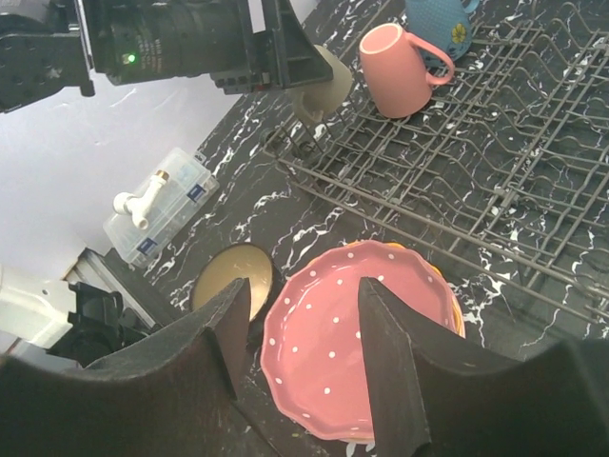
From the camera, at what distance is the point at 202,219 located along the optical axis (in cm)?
69.4

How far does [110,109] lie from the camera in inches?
29.24

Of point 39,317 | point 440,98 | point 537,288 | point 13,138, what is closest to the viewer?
point 537,288

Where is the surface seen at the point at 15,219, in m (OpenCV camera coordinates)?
(-0.489, -0.015, 0.698)

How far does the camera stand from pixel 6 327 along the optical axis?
0.437 m

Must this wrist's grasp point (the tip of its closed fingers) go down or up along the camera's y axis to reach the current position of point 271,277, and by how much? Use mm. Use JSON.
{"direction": "down", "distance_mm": 35}

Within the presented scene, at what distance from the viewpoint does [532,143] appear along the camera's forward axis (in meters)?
0.468

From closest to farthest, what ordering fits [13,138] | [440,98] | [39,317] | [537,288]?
1. [537,288]
2. [39,317]
3. [440,98]
4. [13,138]

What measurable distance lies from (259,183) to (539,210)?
15.92 inches

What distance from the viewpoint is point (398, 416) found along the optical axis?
3.38 inches

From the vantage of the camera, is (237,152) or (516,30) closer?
(516,30)

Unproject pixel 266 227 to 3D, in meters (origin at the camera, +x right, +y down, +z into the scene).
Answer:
(-0.055, -0.002, 0.610)

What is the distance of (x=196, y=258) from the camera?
64.9cm

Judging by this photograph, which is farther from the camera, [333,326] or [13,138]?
[13,138]

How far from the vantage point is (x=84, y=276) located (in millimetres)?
773

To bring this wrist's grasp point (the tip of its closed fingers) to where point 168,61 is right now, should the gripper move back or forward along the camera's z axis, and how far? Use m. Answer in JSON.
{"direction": "forward", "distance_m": 0.179}

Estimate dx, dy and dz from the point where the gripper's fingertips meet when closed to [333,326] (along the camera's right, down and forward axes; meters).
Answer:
(0.030, 0.079, 0.270)

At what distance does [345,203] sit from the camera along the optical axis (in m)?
0.563

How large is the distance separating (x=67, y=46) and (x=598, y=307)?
475 millimetres

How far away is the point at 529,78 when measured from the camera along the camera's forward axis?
1.721 feet

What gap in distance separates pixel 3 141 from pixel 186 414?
0.754 m

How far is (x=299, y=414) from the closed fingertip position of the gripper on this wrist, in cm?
26.5

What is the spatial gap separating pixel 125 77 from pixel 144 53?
0.024 metres

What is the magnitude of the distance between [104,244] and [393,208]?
60.0cm

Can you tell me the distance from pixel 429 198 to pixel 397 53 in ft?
0.607

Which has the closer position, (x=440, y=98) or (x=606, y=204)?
(x=606, y=204)

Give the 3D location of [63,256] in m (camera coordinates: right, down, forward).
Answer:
(-0.452, 0.053, 0.773)
